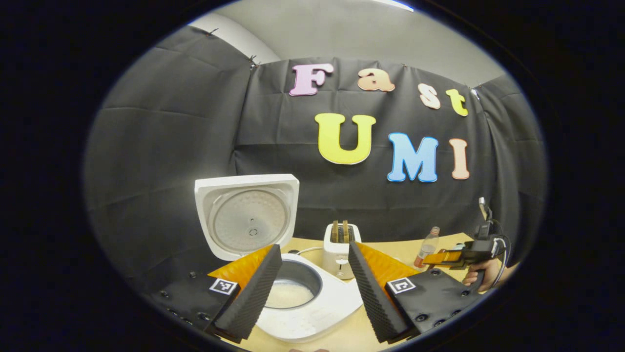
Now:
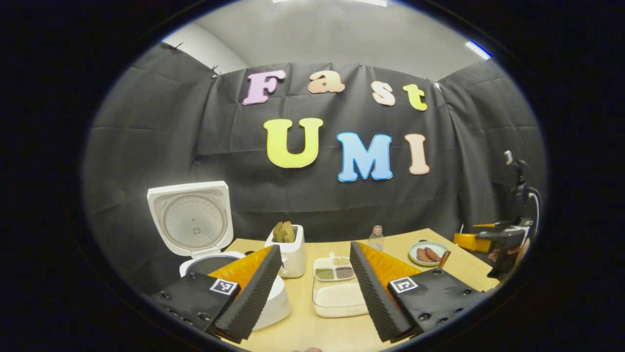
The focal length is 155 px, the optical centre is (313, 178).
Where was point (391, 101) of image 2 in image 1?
[437, 105]
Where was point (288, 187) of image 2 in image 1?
[338, 183]
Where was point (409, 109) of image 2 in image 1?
[453, 114]
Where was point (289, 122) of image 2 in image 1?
[341, 117]
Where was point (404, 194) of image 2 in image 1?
[446, 198]
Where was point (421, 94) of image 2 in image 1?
[461, 99]
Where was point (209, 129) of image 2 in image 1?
[252, 119]
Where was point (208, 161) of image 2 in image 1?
[249, 151]
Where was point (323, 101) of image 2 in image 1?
[374, 99]
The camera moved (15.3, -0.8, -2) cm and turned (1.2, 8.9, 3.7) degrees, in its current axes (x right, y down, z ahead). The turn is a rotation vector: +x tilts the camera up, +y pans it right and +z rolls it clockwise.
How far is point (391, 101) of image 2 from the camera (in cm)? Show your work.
Same point in image 1: (437, 105)
Lens distortion: too large to triangulate
Depth: about 85.8 cm
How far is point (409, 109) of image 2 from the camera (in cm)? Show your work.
Same point in image 1: (453, 114)
Lens distortion: too large to triangulate
Depth: about 84.6 cm
